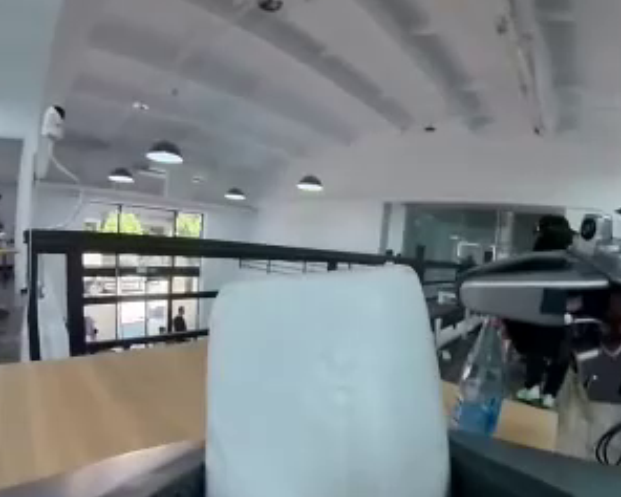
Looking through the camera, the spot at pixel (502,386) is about 34.8 centimeters away.
